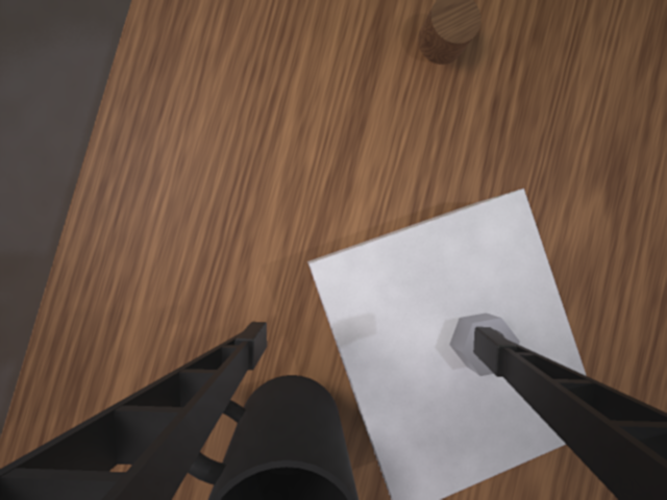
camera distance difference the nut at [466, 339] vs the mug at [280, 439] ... 2.6 centimetres
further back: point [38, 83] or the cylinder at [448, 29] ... point [38, 83]
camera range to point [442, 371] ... 21.1 centimetres
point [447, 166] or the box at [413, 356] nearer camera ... the box at [413, 356]
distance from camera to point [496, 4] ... 28.0 centimetres
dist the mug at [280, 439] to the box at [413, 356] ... 9.2 centimetres
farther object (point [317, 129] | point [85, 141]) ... point [85, 141]
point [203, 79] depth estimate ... 25.6 centimetres
